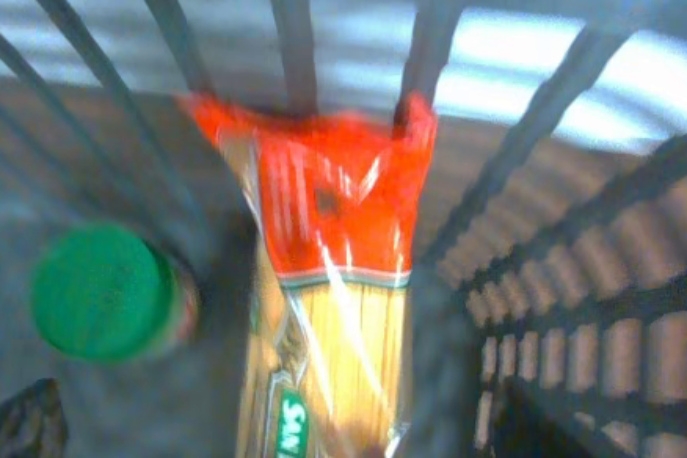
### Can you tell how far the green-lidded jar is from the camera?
The camera is 24.0 cm from the green-lidded jar.

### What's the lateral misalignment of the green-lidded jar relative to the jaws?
Maybe 8.0 cm to the left.

